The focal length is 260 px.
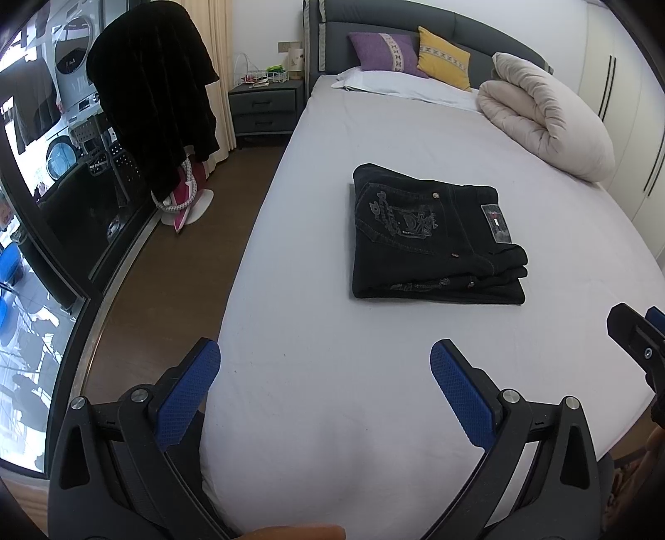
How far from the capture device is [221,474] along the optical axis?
0.461 feet

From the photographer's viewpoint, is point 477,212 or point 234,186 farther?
point 234,186

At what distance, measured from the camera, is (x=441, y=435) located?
0.542 ft

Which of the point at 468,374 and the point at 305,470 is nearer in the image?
the point at 468,374

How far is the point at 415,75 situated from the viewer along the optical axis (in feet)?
3.502

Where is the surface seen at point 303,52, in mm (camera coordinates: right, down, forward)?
(-131, -1457, 1258)

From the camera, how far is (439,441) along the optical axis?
0.532ft

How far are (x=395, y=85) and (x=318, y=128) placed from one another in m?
0.818

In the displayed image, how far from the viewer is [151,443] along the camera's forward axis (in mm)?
42

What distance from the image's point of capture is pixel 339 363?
0.209 m

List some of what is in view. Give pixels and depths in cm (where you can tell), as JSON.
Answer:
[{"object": "dark coat", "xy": [153, 95]}, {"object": "white bed", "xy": [333, 332], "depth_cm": 22.8}, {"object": "nightstand", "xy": [266, 108], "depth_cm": 130.6}]

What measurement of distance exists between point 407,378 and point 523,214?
42.2cm

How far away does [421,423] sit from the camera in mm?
174

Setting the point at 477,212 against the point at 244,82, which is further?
the point at 244,82

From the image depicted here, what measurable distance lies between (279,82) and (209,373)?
5.723ft

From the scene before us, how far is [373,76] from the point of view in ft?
3.330

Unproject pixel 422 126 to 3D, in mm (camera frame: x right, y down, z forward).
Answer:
(303, -441, 655)

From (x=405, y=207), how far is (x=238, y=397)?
262 mm
